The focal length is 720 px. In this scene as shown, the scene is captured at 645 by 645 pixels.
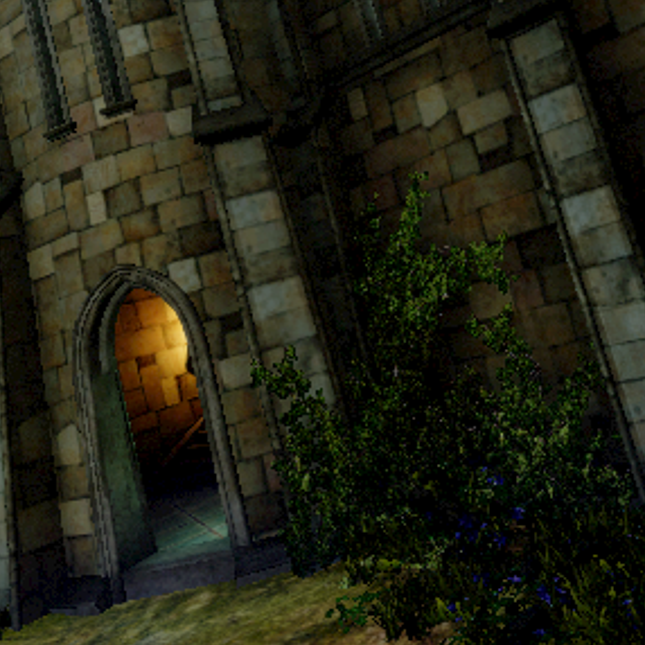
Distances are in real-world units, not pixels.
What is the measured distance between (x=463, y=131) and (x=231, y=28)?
150 inches

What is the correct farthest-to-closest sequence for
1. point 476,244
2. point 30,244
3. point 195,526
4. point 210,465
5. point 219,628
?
point 210,465 > point 195,526 > point 30,244 > point 476,244 > point 219,628

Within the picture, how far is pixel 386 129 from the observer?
944 cm

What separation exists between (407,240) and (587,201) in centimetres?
256

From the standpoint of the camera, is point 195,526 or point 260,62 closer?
point 260,62

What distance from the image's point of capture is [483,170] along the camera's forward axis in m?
8.58

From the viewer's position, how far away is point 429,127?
8998 mm

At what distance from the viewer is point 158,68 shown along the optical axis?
32.3ft

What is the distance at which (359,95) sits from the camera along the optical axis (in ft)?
31.7

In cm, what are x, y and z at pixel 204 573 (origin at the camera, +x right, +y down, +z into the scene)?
(-143, 293, 968)

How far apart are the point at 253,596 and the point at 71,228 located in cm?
534

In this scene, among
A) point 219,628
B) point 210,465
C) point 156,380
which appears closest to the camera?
point 219,628

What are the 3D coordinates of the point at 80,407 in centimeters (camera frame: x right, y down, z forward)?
(-323, 102, 1018)

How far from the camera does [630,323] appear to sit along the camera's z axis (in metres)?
7.22

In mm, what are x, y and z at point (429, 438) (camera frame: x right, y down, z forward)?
(1310, 1306, 9170)

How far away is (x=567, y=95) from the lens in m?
7.25

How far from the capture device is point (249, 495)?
9.56m

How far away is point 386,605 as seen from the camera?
6.59 metres

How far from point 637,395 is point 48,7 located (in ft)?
30.8

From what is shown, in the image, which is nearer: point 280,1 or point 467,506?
point 467,506

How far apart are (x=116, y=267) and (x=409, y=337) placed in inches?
159

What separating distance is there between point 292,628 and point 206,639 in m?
1.10
